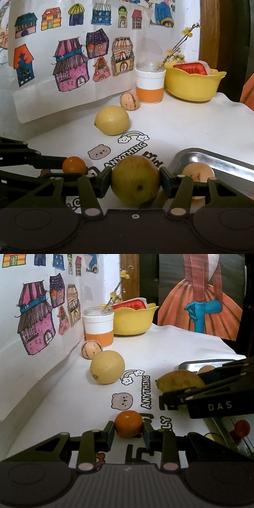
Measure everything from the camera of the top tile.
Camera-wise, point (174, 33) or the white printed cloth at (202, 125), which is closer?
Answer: the white printed cloth at (202, 125)
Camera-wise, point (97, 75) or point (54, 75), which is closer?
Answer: point (54, 75)
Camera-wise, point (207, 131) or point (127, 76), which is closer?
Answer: point (207, 131)
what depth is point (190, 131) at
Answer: 0.284 m
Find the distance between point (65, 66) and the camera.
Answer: 0.262 m
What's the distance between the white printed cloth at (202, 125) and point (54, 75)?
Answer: 0.336 m
